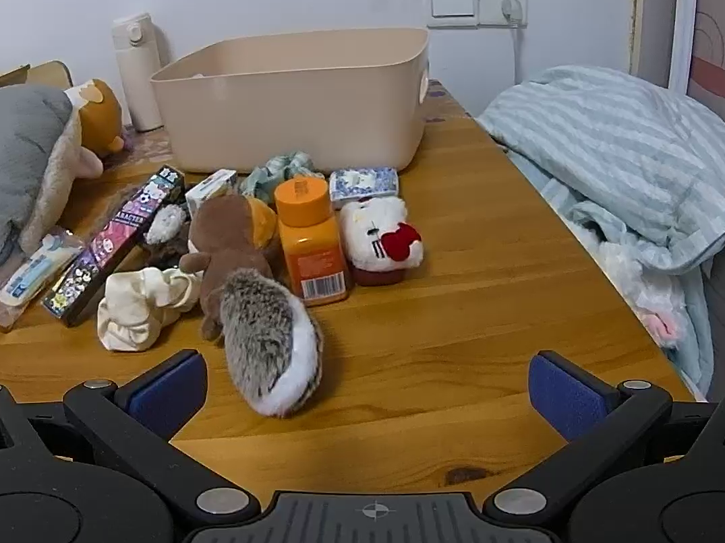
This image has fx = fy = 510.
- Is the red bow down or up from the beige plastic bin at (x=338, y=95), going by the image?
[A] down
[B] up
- A
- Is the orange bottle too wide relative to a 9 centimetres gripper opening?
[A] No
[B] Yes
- A
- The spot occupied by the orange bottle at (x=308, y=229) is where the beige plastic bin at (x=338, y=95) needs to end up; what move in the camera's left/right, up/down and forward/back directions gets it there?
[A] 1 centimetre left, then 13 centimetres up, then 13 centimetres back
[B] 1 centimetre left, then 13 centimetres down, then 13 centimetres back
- B
